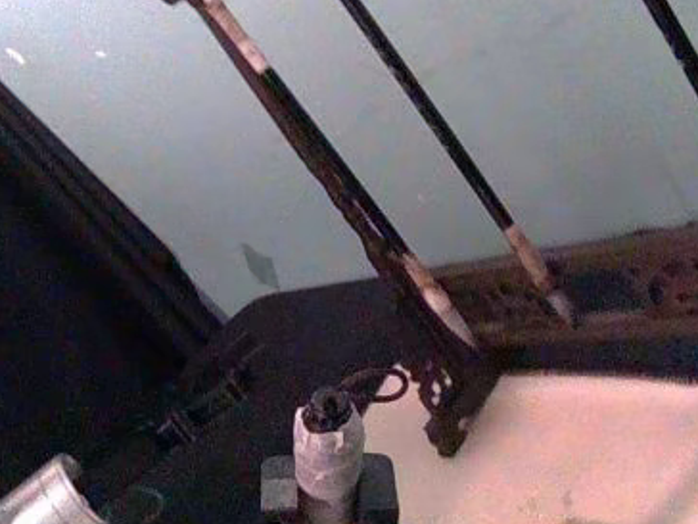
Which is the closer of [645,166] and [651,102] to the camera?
[651,102]

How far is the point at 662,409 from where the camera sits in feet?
1.393

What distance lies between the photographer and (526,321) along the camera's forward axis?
1.491 feet

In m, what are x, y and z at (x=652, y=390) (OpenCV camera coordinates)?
(0.171, 0.072, 0.441)

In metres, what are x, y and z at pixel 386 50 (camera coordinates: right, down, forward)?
(0.017, -0.100, 0.357)

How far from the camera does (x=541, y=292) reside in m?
0.424

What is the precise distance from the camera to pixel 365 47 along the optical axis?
0.607 meters

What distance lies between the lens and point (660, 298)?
1.262 ft

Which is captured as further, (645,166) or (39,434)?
(39,434)

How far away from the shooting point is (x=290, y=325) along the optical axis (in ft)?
2.908

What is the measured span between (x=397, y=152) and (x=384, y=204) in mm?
75

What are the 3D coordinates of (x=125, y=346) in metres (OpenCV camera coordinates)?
(-0.328, 0.124, 1.091)

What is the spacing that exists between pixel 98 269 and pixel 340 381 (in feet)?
1.771

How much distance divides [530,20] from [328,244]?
40.0 centimetres

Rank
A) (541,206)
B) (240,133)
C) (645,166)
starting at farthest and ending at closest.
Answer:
(240,133) > (541,206) > (645,166)

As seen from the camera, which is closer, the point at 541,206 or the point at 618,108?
the point at 618,108

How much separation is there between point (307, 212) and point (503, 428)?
1.299ft

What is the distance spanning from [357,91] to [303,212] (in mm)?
214

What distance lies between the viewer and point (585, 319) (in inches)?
16.66

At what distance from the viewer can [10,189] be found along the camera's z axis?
102.6 cm

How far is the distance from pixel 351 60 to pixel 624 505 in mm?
397

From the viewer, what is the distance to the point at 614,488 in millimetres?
405

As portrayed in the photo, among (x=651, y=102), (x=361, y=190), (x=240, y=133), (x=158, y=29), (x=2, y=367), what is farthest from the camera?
(x=2, y=367)
